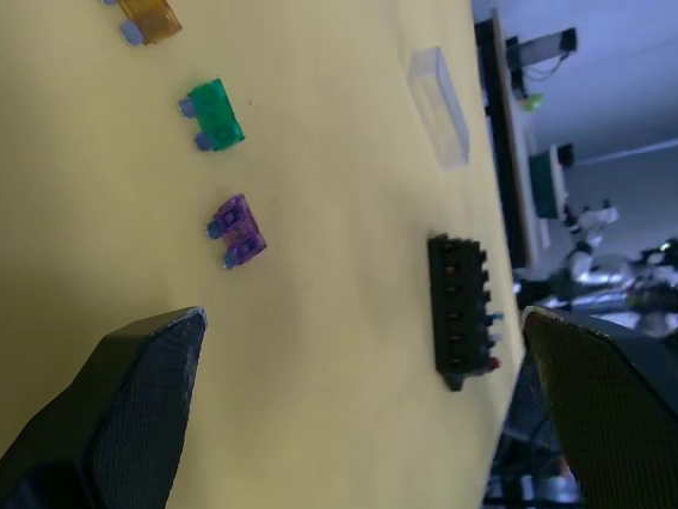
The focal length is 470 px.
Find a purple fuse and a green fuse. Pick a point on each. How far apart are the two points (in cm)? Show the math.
Purple fuse: pixel (236, 231), depth: about 14.0 cm
Green fuse: pixel (214, 112), depth: about 13.6 cm
Offset in the image plane: about 3.4 cm
Depth offset = 14.0 - 13.6 = 0.4 cm
Straight-line distance = sqrt(offset in the image plane^2 + depth offset^2) = sqrt(3.4^2 + 0.4^2) = 3.4 cm
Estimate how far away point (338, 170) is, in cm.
21.2
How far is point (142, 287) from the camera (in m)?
0.109
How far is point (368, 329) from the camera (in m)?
0.217
